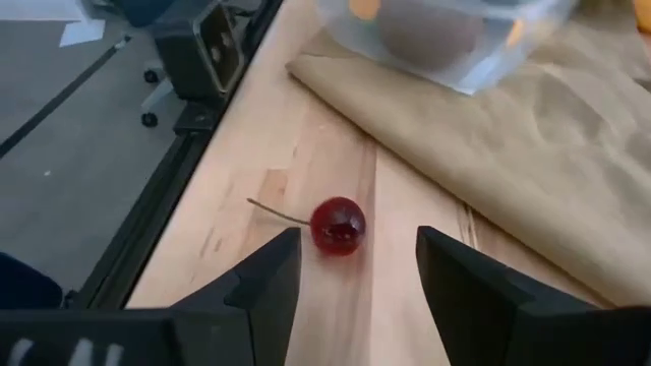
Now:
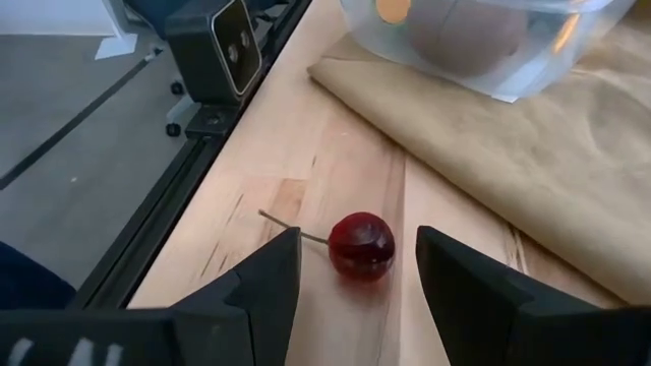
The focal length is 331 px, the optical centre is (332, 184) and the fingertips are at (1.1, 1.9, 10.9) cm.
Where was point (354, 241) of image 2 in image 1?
[332, 221]
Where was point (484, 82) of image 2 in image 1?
[447, 77]
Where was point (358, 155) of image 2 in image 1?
[334, 145]
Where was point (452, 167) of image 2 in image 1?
[416, 155]
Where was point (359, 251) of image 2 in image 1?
[336, 230]
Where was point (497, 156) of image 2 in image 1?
[456, 143]
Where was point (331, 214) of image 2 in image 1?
[310, 199]
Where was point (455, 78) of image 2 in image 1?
[422, 73]
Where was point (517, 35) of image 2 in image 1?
[474, 32]
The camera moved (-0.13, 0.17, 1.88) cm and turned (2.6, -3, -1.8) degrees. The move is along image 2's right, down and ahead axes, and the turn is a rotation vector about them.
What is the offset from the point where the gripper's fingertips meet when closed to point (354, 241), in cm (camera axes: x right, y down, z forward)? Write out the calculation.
In image 1: (332, 221)
Lens distortion: small
Corrected for the turn = (332, 221) rotated by (-2.6, 3, 1.8) degrees = (348, 237)
Disparity in x = 348 − 354 = -6 px, too small to triangulate
Estimated depth ≈ 10.8 cm
Right of the camera = (x − centre x) × depth / focal length = (354 − 332) × 10.8 / 331 = 0.7 cm
Down from the camera = (y − centre y) × depth / focal length = (241 − 184) × 10.8 / 331 = 1.9 cm
From the fingertips = (right, down, depth) − fingertips = (0.7, 1.9, 10.8) − (1.1, 1.9, 10.9) = (-0.4, 0.0, -0.1) cm
Would closing now pinch that exact spot? yes
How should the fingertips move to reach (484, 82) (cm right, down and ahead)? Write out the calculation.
In image 1: (447, 77)
Lens distortion: small
Corrected for the turn = (447, 77) rotated by (-2.6, 3, 1.8) degrees = (468, 95)
Disparity in x = 468 − 484 = -16 px
Pixels from centre = 468 − 332 = 136 px
Depth = (focal length × move right − pixels from centre × move ahead) / disparity = (331 × (-0.13) − 136 × 1.88) / (-16) = (-43.03 − 255.68) / (-16) = -298.71 / (-16) = 18.7 cm
Right of the camera = (x − centre x) × depth / focal length = (484 − 332) × 18.7 / 331 = 8.6 cm
Down from the camera = (y − centre y) × depth / focal length = (82 − 184) × 18.7 / 331 = -5.8 cm
From the fingertips = (right, down, depth) − fingertips = (8.6, -5.8, 18.7) − (1.1, 1.9, 10.9) = (7.5, -7.7, 7.8) cm
Would closing now pinch that exact spot? no
